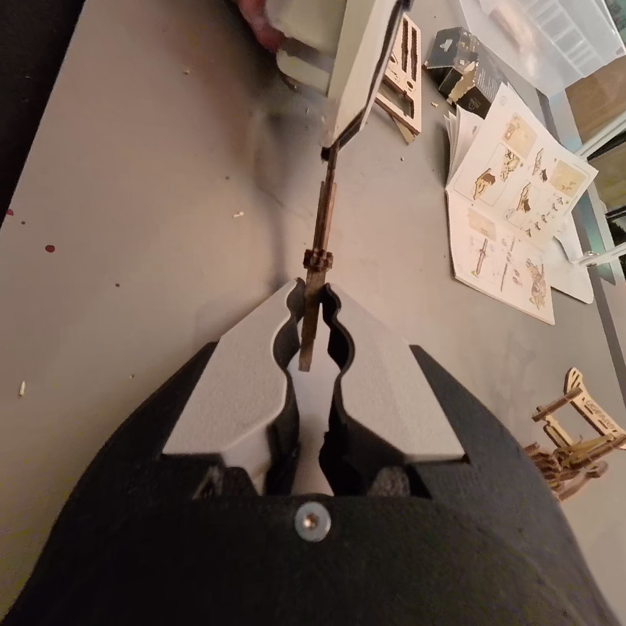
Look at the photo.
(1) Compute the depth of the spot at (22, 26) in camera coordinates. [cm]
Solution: 12.2
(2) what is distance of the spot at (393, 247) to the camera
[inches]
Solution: 8.4
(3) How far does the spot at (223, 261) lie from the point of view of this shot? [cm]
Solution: 14.3
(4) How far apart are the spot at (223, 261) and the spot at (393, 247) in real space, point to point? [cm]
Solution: 12.2
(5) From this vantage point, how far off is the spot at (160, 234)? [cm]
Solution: 13.1
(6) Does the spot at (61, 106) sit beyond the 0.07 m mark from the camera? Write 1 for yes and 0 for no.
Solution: 1
